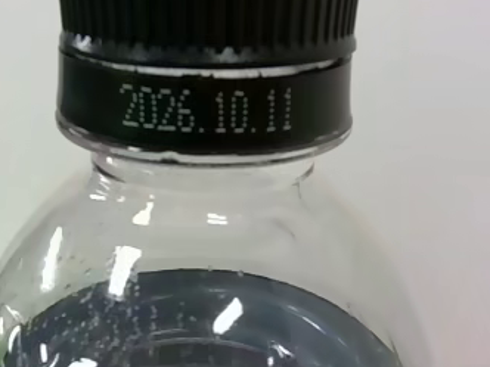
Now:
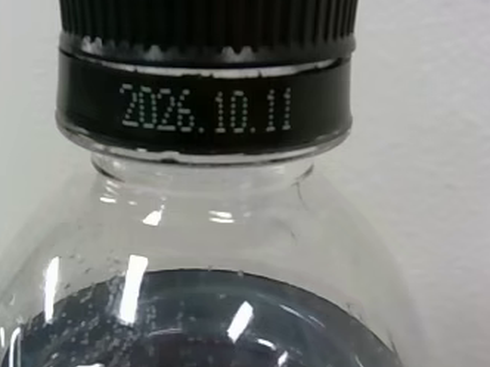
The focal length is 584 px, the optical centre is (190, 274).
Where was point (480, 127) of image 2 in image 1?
out of view
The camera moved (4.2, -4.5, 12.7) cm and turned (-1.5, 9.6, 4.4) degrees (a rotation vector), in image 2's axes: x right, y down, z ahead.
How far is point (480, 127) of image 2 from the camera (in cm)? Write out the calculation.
Same point in image 1: out of view, so can't triangulate
Depth ≈ 17.2 cm
